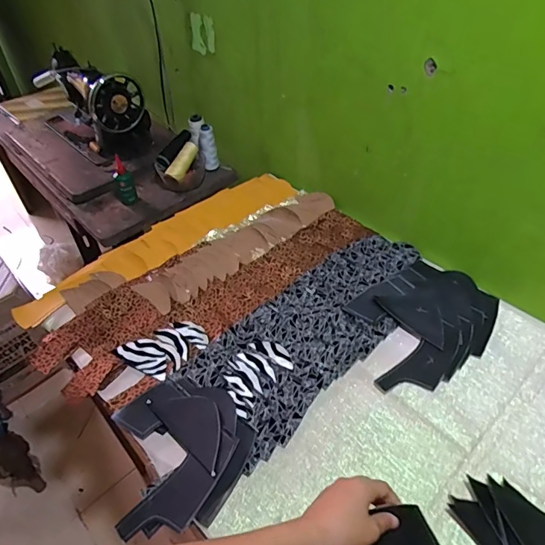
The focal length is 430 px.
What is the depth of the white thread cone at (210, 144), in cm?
108.5
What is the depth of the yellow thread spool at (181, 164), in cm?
105.0
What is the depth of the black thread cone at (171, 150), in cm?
106.2
